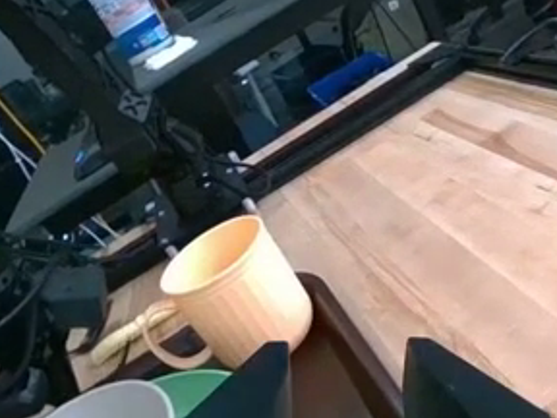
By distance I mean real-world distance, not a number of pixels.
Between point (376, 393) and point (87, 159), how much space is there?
2.763 ft

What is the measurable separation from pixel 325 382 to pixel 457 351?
8.8 centimetres

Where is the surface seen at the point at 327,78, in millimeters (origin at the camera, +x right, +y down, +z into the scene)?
(276, -722, 3568)

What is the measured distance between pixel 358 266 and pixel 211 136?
65.7cm

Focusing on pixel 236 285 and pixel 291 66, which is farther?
pixel 291 66

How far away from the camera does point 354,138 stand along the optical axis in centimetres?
77.8

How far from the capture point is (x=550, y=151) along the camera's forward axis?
1.681 feet

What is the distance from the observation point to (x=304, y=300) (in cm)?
45.8

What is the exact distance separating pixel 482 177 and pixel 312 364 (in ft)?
0.749

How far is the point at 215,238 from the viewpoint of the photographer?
48.0cm

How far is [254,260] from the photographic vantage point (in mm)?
421

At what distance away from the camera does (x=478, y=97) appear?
684mm

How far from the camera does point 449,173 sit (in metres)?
0.576

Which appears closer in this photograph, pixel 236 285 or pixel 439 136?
pixel 236 285

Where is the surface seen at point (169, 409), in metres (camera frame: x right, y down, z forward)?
(-0.060, 0.111, 0.340)

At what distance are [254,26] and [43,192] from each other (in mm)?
504

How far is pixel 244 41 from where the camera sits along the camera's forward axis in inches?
42.57

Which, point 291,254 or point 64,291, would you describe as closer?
point 64,291

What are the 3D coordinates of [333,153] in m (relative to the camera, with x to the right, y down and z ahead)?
(0.067, -0.066, 0.774)

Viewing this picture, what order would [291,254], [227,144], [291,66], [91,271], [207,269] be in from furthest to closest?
1. [291,66]
2. [227,144]
3. [291,254]
4. [91,271]
5. [207,269]

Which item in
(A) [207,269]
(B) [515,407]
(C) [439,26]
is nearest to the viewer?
(B) [515,407]

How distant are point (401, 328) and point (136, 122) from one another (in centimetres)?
39.0

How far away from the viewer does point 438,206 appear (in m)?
0.535
